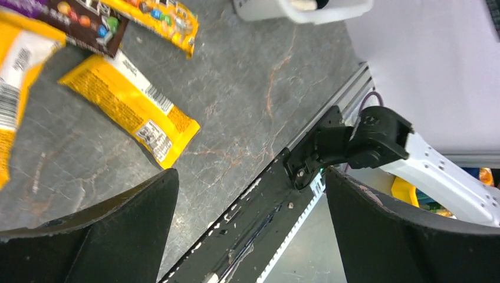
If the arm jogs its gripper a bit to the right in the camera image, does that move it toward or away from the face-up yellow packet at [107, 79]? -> Away from.
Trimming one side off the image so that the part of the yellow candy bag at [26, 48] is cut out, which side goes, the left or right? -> Left.
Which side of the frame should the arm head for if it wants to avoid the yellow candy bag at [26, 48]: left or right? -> Right.
